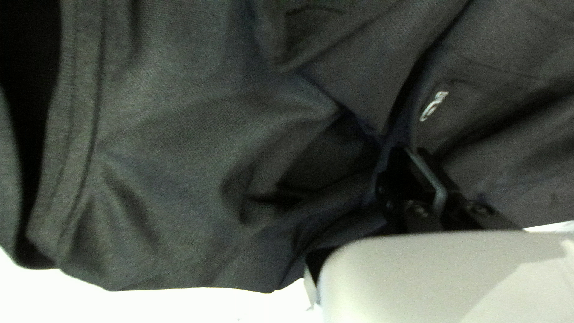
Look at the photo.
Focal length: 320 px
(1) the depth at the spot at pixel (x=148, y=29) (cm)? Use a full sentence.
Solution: Relative to the camera, the spot at pixel (x=148, y=29) sits at a depth of 10 cm.
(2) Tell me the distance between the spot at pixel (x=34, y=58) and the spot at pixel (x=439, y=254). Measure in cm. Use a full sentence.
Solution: The direct distance between the spot at pixel (x=34, y=58) and the spot at pixel (x=439, y=254) works out to 13 cm.
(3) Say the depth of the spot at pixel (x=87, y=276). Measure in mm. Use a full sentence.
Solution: The spot at pixel (x=87, y=276) is at a depth of 118 mm.
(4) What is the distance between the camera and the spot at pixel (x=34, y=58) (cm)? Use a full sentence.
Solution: The spot at pixel (x=34, y=58) has a depth from the camera of 10 cm.
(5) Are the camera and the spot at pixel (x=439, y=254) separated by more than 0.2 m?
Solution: no
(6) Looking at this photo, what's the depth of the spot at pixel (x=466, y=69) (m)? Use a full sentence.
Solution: The spot at pixel (x=466, y=69) is at a depth of 0.14 m.
